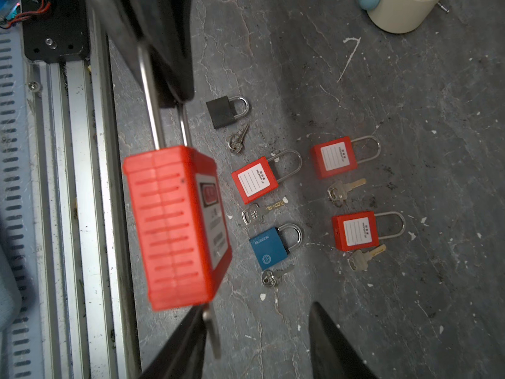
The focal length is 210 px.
Measured from the gripper's fingertips, the farther of the blue padlock seen at (270, 251) and the key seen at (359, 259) is the key.
The way the blue padlock seen at (270, 251) must go, vertically in the frame, to land at the black padlock seen at (222, 115) is up.
Best lateral move for the gripper to clear the red padlock seen at (334, 157): left.
For the black padlock seen at (222, 115) to get to the key, it must be dragged across the image to the right.
Sliding the red padlock seen at (334, 157) over to the key would move it in the image in this vertical direction: down.
